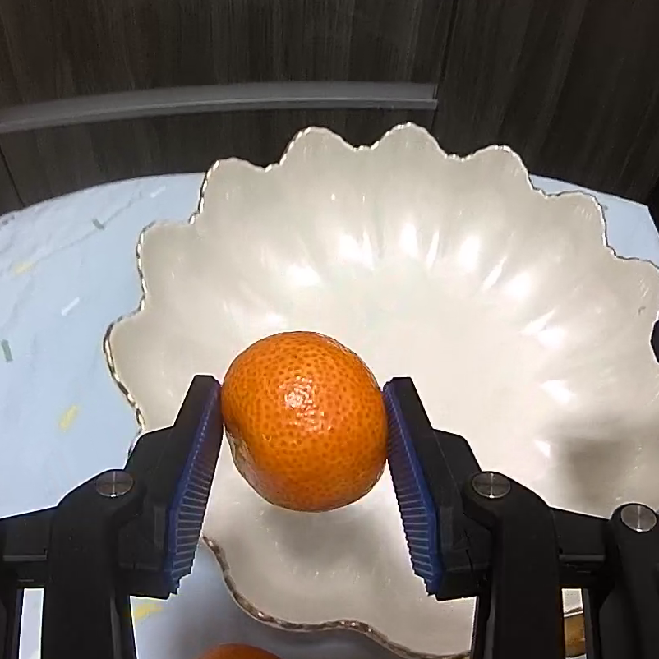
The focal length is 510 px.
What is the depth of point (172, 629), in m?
0.174
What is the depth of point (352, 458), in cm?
9.9
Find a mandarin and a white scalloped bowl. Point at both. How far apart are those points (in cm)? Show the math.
Mandarin: at (300, 402), depth: about 10.1 cm
White scalloped bowl: at (473, 283), depth: about 30.1 cm
Difference in the image plane: about 10.8 cm
Depth difference = 30.1 - 10.1 = 20.0 cm
Total distance = sqrt(difference in the image plane^2 + depth difference^2) = sqrt(10.8^2 + 20.0^2) = 22.7 cm
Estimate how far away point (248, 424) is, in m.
0.102
